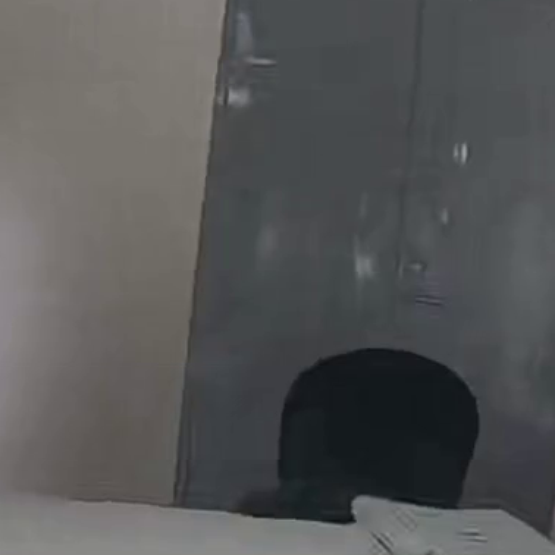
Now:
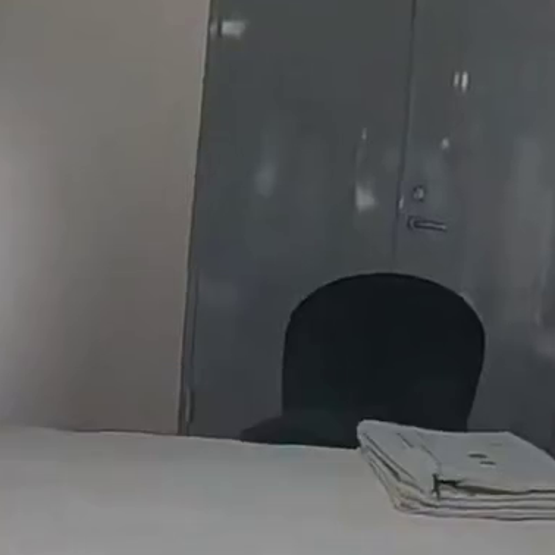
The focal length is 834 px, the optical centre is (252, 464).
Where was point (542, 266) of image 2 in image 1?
[537, 340]
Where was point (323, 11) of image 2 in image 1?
[327, 85]
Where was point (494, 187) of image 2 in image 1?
[490, 262]
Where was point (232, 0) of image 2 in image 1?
[239, 72]
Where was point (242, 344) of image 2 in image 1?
[240, 415]
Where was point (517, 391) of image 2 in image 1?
[511, 464]
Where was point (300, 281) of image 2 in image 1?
[298, 354]
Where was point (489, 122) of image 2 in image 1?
[487, 198]
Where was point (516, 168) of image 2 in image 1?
[512, 243]
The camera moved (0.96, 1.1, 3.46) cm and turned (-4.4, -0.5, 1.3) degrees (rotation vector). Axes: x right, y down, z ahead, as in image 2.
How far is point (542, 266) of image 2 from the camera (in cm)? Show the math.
Match in image 1: (537, 340)
Lens distortion: too large to triangulate
Estimated depth ≈ 288.4 cm
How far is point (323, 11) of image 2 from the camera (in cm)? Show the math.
Match in image 1: (327, 85)
Lens distortion: too large to triangulate
Estimated depth ≈ 261.8 cm
